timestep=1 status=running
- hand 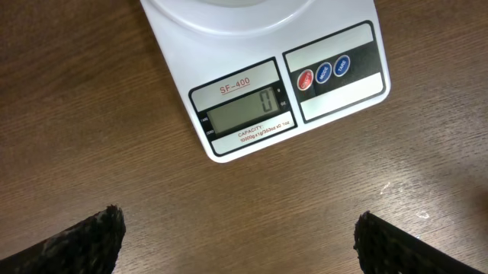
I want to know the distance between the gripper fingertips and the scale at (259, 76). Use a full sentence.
The scale at (259, 76) is located 11.6 cm from the end effector's fingertips.
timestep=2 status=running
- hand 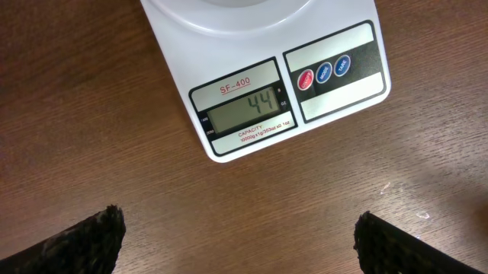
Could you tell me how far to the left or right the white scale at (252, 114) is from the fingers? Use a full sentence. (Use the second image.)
The side-to-side move that centers the gripper on the white scale at (252, 114) is 0.6 cm right.
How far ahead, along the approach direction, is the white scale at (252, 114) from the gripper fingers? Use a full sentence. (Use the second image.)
The axial distance from the jaws to the white scale at (252, 114) is 10.6 cm.
